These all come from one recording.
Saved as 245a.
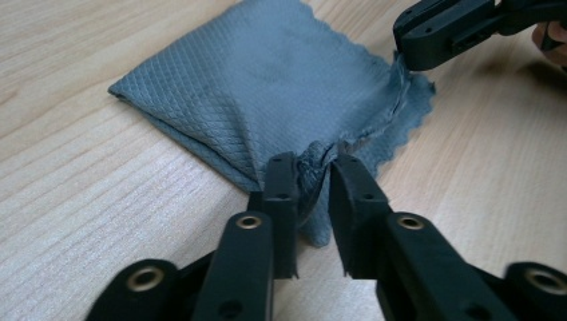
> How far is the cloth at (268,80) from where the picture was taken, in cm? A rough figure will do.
roughly 15 centimeters
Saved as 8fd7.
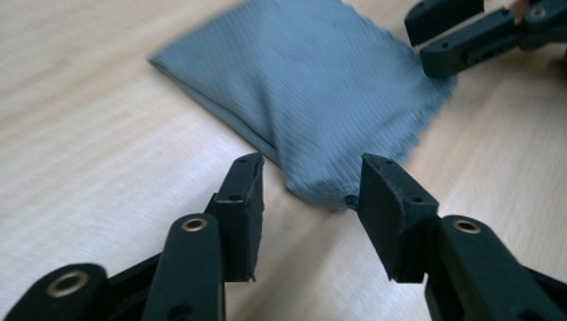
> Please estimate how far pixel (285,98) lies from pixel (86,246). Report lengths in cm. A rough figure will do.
roughly 10 centimeters
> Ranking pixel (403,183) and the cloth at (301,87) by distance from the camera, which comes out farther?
the cloth at (301,87)
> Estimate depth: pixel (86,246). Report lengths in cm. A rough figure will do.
roughly 10 centimeters
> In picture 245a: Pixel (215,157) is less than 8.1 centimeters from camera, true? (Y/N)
N
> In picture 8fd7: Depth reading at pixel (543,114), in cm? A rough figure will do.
roughly 18 centimeters
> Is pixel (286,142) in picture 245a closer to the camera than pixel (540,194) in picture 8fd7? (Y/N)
Y
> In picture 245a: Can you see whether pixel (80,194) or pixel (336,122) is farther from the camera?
pixel (336,122)
